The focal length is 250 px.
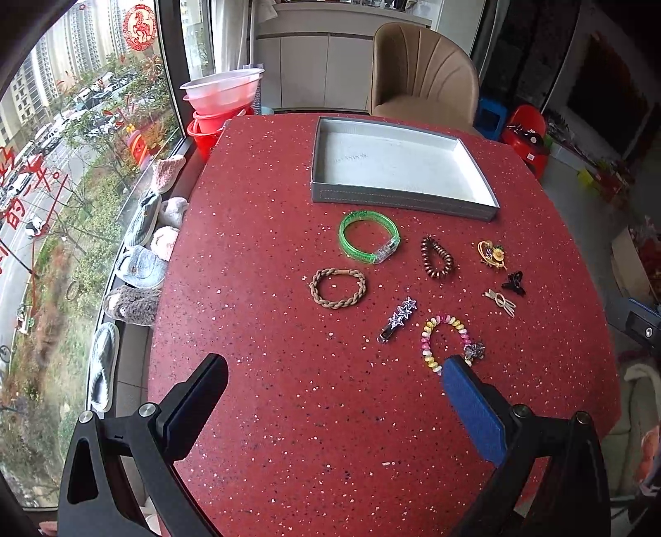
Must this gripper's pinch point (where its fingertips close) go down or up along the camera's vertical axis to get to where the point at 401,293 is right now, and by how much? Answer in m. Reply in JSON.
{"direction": "up", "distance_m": 0.022}

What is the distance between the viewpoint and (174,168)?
0.87 metres

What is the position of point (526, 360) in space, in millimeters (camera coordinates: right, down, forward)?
(250, 102, 248)

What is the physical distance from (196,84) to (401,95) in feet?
3.17

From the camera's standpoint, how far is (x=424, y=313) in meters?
0.27

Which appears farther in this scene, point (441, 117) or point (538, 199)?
point (441, 117)

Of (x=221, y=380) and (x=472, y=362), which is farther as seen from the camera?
(x=472, y=362)

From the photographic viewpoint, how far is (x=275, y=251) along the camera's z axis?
29.5cm

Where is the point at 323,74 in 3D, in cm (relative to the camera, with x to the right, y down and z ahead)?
(-6.6, -133.2, 123.7)

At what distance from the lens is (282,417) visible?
8.30 inches

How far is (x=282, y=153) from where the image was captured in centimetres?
39.5

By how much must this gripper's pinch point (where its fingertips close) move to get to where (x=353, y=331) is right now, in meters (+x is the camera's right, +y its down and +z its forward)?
(0.021, 0.015, 0.127)

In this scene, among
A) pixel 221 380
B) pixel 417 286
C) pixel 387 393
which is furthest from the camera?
pixel 417 286

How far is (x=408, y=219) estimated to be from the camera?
0.34 metres

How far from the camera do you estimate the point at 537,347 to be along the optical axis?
257 millimetres

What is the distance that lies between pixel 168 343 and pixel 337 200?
278 mm

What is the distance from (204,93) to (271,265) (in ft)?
3.24

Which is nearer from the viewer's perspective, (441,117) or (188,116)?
(441,117)

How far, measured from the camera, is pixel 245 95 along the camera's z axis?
84.2 cm

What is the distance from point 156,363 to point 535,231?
621mm

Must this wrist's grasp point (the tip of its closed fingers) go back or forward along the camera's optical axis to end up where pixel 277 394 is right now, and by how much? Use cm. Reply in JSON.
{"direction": "forward", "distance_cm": 9.0}

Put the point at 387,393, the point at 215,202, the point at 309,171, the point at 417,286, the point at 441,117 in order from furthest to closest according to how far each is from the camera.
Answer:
the point at 441,117 > the point at 309,171 > the point at 215,202 > the point at 417,286 > the point at 387,393

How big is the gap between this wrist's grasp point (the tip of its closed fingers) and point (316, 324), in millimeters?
129

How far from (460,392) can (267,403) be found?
7.32 inches

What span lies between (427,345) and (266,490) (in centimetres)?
21.9

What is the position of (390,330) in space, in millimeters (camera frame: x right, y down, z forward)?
(59, 50, 256)

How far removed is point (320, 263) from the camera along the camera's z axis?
29.3cm
